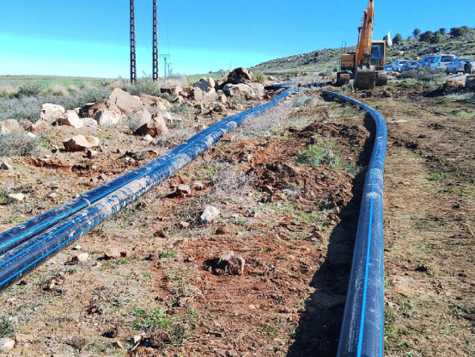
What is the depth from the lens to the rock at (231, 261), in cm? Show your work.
Edge pixels: (217, 263), (244, 263)
Real size across the view: about 27.2 cm
Size in the image = 244 - 217 = 27 px
Focal length: about 440 px
Distance from the camera = focal length * real size / size in the image = 440 * 27.2 / 27 = 443.3 cm
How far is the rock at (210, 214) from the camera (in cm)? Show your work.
Edge pixels: (200, 215), (219, 215)
Real size across the view: about 24.1 cm
Size in the image = 219 - 200 = 19 px
Distance from the camera = focal length * real size / size in the image = 440 * 24.1 / 19 = 558.1 cm
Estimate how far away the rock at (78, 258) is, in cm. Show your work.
Edge pixels: (67, 261), (88, 259)
Real size across the view: about 22.3 cm
Size in the image = sqrt((88 - 67)^2 + (261 - 259)^2) = 21 px
Distance from the camera = focal length * real size / size in the image = 440 * 22.3 / 21 = 467.2 cm
